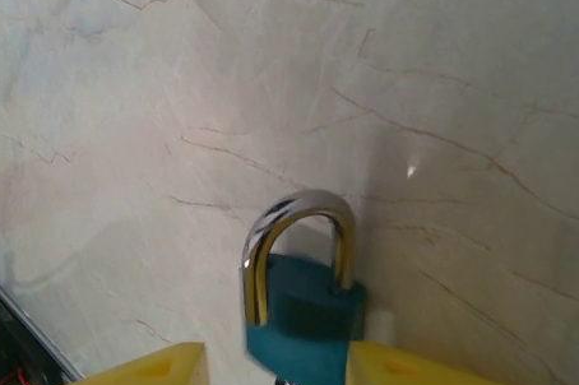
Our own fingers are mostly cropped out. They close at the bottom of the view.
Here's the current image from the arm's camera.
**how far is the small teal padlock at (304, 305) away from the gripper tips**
1.3 centimetres

